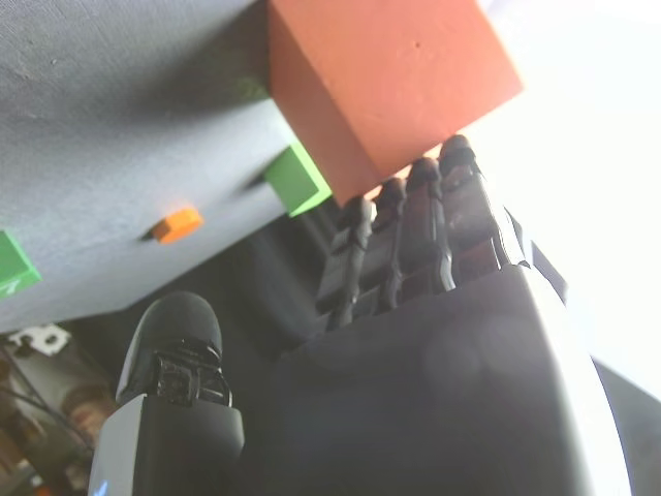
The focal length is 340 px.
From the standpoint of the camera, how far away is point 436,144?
17.3 centimetres

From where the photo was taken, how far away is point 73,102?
0.494 ft

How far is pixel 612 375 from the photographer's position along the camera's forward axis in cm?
73.2

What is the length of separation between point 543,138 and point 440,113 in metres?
0.468

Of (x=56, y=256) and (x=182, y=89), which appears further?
(x=56, y=256)

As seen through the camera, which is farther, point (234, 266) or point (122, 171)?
point (234, 266)

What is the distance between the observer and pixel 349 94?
0.165 metres

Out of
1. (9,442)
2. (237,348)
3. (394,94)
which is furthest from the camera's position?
(9,442)

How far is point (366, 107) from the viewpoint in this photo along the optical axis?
0.546 feet

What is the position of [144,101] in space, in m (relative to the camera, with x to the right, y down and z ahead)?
(-0.111, -0.086, 0.179)

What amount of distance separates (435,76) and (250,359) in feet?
2.570

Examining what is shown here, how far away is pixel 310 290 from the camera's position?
35.06 inches

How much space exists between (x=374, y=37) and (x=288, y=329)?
761 mm

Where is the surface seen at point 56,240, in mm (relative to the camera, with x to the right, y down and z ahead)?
(-227, -18, 256)

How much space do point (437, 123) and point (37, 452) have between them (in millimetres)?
2450

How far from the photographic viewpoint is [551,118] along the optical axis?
51.8 cm

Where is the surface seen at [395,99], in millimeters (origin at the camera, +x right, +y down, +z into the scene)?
(21, -82, 170)

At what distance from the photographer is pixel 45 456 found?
1.673 m

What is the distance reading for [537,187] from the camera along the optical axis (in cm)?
60.2

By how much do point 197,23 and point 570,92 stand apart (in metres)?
0.520

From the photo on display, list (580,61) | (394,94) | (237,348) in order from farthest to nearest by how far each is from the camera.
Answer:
1. (237,348)
2. (580,61)
3. (394,94)

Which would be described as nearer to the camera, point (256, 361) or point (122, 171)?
point (122, 171)

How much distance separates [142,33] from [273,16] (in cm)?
6.2
